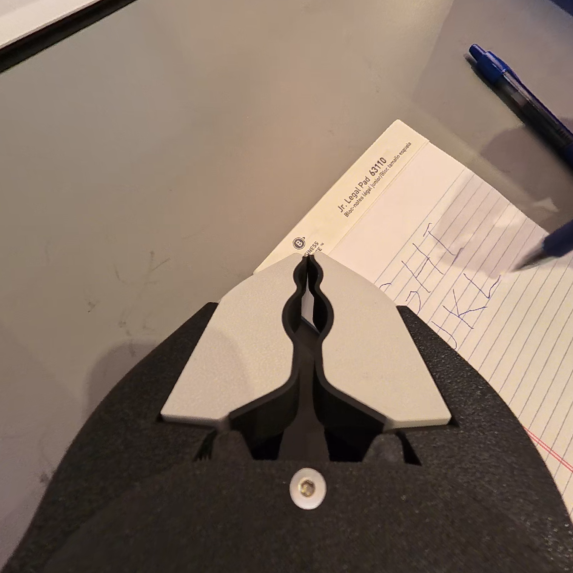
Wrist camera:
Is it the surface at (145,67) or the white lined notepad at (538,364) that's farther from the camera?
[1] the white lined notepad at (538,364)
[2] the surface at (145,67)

[2] the surface at (145,67)

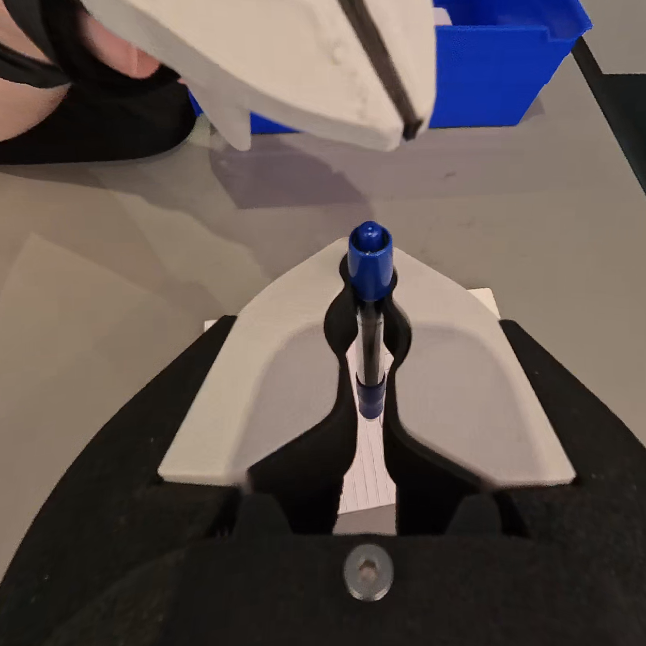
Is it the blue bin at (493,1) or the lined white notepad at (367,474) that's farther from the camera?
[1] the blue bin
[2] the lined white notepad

[1] the blue bin

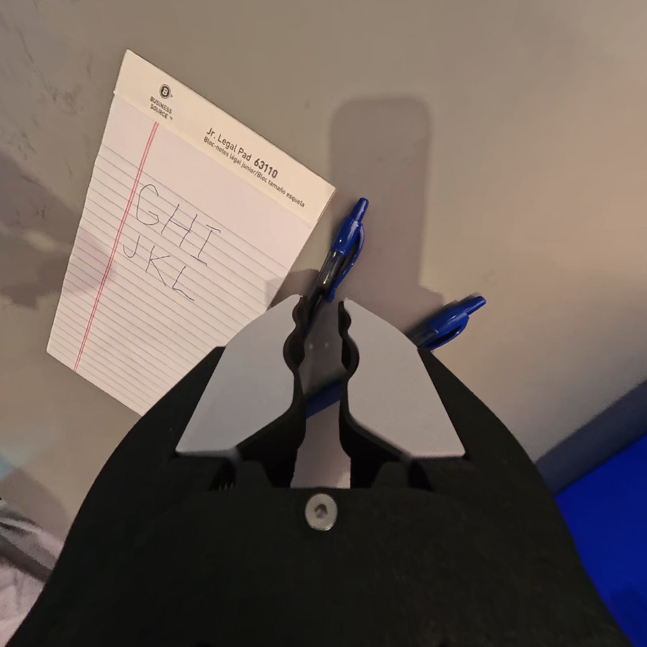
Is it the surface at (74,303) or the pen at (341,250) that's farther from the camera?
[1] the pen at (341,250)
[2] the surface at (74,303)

[2] the surface at (74,303)

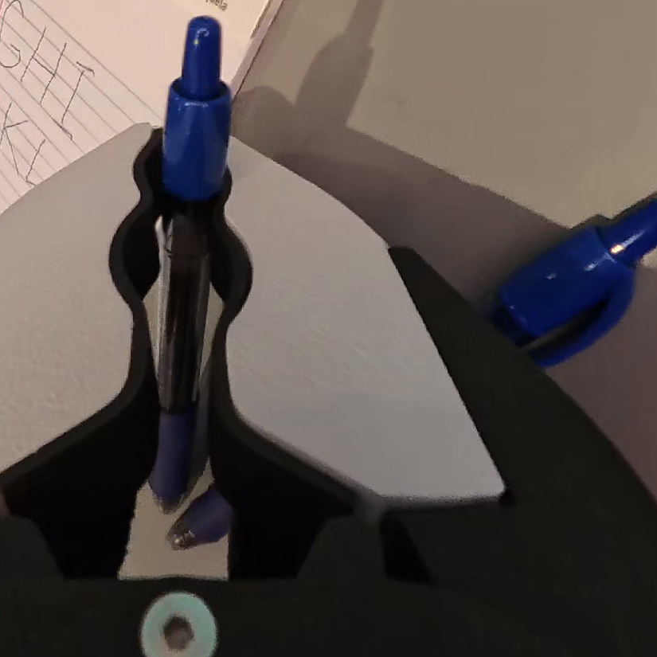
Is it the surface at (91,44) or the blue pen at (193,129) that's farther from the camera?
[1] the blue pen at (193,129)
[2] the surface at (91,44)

[2] the surface at (91,44)

